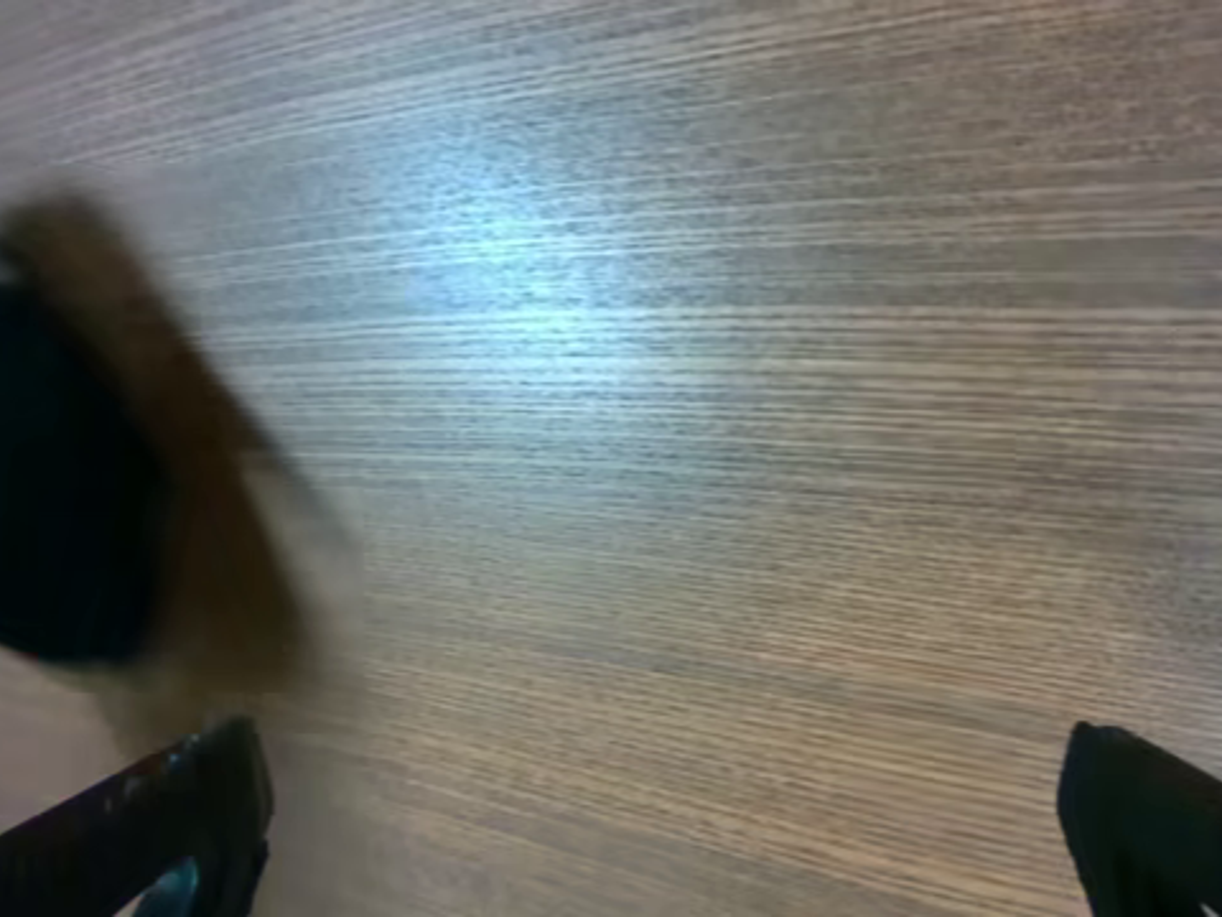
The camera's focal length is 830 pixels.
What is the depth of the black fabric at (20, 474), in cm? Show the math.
Physical span ~ 13.9 cm
Opposite edges: (20, 286), (20, 648)
Apparent span = 648 - 286 = 362 px
Distance from the camera = focal length * physical span / apparent span = 830 * 13.9 / 362 = 31.9 cm
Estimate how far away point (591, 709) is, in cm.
24.3
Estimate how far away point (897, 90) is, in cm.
17.6
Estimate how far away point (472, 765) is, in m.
0.268
